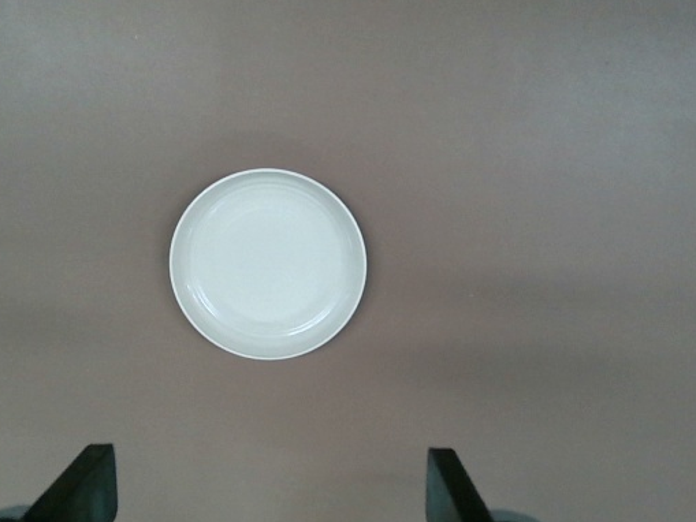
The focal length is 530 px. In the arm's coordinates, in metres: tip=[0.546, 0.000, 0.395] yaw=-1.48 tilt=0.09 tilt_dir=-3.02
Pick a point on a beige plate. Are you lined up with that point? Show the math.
Beige plate: pixel (270, 263)
Spot straight below the gripper: (295, 248)
Offset right in the picture ≈ -0.027 m
Offset up in the picture ≈ -0.015 m
Picture right, in the arm's axes = (cos(yaw), sin(yaw)) = (cos(-1.48), sin(-1.48)) = (0.091, -0.996)
Picture up, in the arm's axes = (-sin(yaw), cos(yaw)) = (0.996, 0.091)
Move = offset right · picture right + offset up · picture up = -0.027 · (0.091, -0.996) + (-0.015) · (0.996, 0.091) = (-0.017, 0.026) m
New position = tip + move = (0.546, 0.000) + (-0.017, 0.026) = (0.529, 0.026) m
Length of the move = √((-0.017)² + 0.026²) = 0.031 m
Lined up (within 0.02 m)? 0.031 ≥ 0.02, so no
